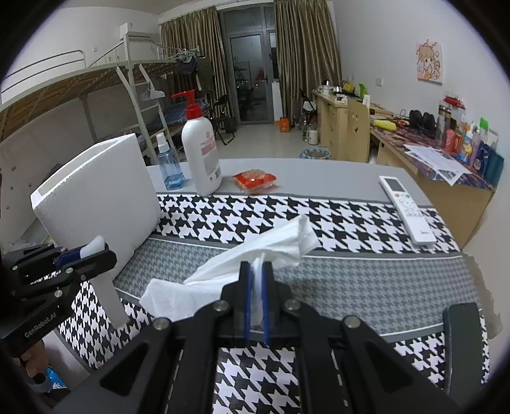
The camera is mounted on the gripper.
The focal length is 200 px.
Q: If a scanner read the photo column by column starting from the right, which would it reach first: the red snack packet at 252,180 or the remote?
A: the remote
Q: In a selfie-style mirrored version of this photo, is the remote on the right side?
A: no
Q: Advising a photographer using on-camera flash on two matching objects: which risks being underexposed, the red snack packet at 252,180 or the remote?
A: the red snack packet
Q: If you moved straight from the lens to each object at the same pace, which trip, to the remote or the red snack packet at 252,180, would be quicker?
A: the remote
